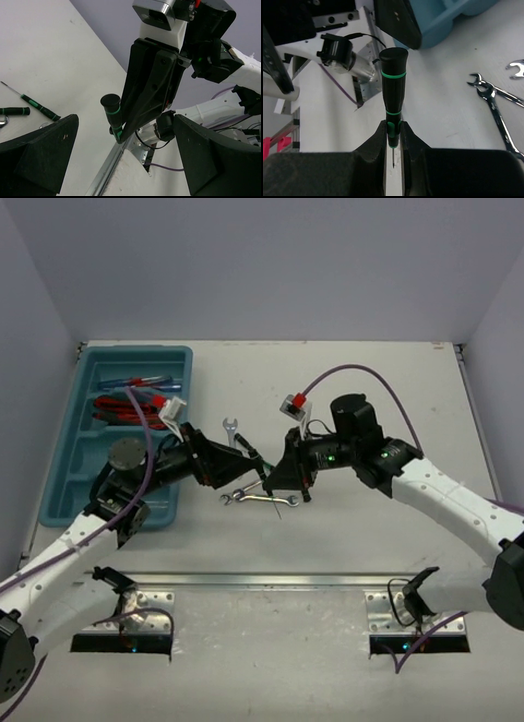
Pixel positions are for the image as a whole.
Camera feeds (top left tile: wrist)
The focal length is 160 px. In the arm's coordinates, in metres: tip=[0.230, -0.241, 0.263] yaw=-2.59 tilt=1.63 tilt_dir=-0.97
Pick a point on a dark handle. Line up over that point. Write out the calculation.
Dark handle: pixel (15, 110)
Going straight down, the gripper lands at: (22, 181)
Offset right in the image ≈ -0.072 m
Offset up in the image ≈ 0.115 m
Image right, in the arm's axes = (cos(yaw), sin(yaw)) = (cos(-2.59), sin(-2.59)) = (-0.852, -0.524)
Image up, in the arm's axes = (-sin(yaw), cos(yaw)) = (0.524, -0.852)
Move = offset right · image right + offset up · image up = -0.072 · (-0.852, -0.524) + 0.115 · (0.524, -0.852) = (0.122, -0.060) m
Target = tip + move = (0.230, -0.241) + (0.122, -0.060) = (0.352, -0.301) m
Distance to move = √(0.122² + (-0.060)²) = 0.136 m
Lined up already (within 0.02 m)? 0.136 ≥ 0.02, so no
